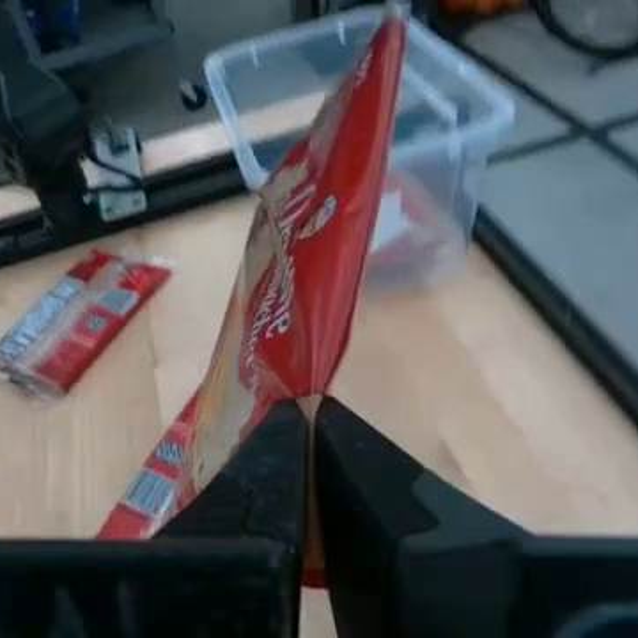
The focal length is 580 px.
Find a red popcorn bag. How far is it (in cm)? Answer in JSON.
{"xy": [55, 339], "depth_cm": 51.1}
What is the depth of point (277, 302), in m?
0.13
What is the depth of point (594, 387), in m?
0.39
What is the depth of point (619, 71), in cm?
223.5
